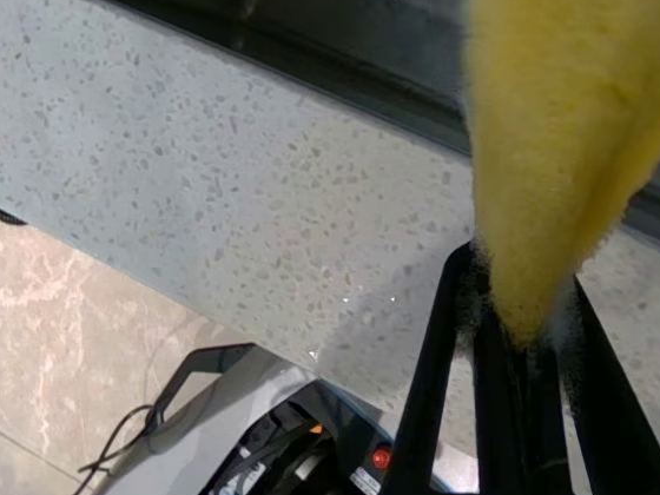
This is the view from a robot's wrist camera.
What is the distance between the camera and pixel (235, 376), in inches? Looks like 42.3 inches.
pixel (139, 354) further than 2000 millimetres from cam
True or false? false
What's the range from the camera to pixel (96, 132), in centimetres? It's about 33.7 centimetres away.
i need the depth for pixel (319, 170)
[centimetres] 29.5 centimetres or so.
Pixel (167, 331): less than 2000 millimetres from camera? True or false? true
